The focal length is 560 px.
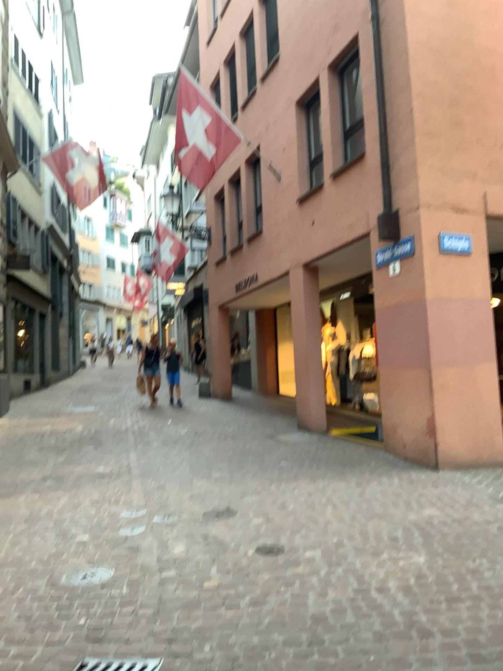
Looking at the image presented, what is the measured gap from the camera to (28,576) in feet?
11.1

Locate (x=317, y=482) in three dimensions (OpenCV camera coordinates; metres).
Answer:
(0.57, 1.33, 4.84)

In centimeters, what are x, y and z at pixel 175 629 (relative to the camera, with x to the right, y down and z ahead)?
(-36, 144, 269)

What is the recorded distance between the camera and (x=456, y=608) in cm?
282

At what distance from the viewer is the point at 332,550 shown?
3668mm

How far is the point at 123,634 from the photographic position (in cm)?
264

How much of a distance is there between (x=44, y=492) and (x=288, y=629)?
9.77ft

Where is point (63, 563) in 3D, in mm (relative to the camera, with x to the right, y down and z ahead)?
(-1215, 1524, 3635)

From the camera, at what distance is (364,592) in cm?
302

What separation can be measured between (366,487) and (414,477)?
1.50 feet

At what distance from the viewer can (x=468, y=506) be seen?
4.06m

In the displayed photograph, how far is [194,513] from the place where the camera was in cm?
441

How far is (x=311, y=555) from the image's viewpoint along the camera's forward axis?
361cm

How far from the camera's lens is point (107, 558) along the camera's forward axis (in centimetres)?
376
